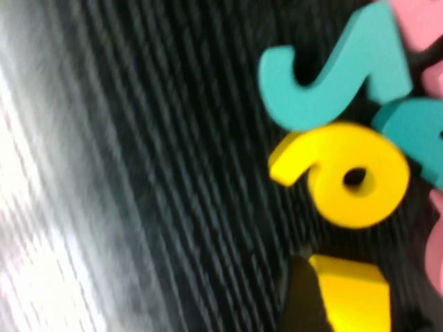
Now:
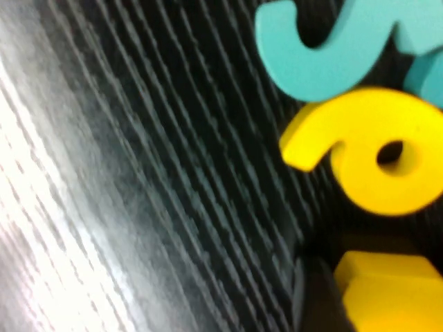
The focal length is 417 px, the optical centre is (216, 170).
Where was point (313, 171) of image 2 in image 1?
[292, 187]
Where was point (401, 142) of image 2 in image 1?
[364, 169]
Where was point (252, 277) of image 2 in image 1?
[233, 272]
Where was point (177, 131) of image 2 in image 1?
[186, 142]
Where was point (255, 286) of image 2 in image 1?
[235, 281]
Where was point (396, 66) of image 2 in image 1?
[366, 108]
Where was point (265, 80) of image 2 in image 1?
[262, 109]
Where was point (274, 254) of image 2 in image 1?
[253, 254]
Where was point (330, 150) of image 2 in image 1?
[308, 170]
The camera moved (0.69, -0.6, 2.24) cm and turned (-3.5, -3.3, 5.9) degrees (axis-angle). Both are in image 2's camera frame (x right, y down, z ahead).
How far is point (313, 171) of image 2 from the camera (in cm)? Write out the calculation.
Same point in image 1: (292, 187)
Lens distortion: small
With the camera's turn undone = (292, 187) rotated by (3.5, 3.3, -5.9) degrees = (317, 152)
Disparity in y = 152 - 171 = -19 px
Pixels from centre = 152 - 170 = -18 px
Depth = (focal length * move down - pixels from centre * move ahead) / disparity = (417 * (-0.6) - (-18) * 2.24) / (-19) = (-250.2 - (-40.32)) / (-19) = -209.88 / (-19) = 11.0 cm
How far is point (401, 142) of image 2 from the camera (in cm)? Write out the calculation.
Same point in image 1: (364, 169)
Lens distortion: small
With the camera's turn undone = (364, 169) rotated by (3.5, 3.3, -5.9) degrees = (390, 126)
Disparity in y = 126 - 142 = -16 px
Pixels from centre = 126 - 170 = -44 px
Depth = (focal length * move down - pixels from centre * move ahead) / disparity = (417 * (-0.6) - (-44) * 2.24) / (-16) = (-250.2 - (-98.56)) / (-16) = -151.64 / (-16) = 9.5 cm
